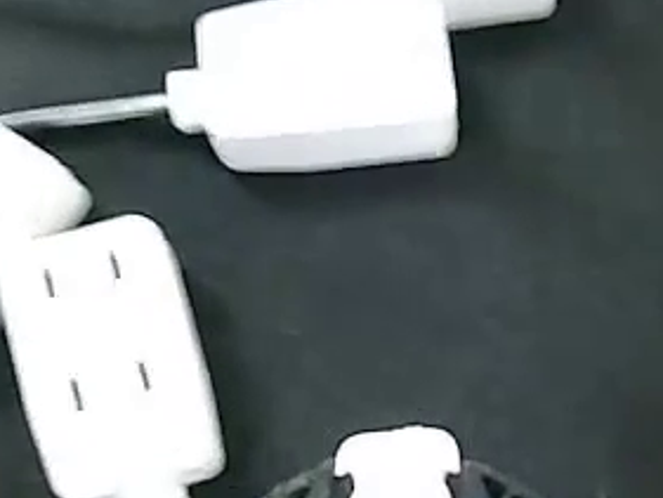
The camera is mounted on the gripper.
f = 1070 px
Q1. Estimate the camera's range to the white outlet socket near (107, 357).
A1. 19.4cm.

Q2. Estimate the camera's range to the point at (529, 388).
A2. 20.2cm.

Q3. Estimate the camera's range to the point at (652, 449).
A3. 19.4cm.

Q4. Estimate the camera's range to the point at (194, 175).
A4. 22.7cm.

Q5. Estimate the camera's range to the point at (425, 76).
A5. 20.6cm.

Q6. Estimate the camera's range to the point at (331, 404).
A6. 20.5cm.

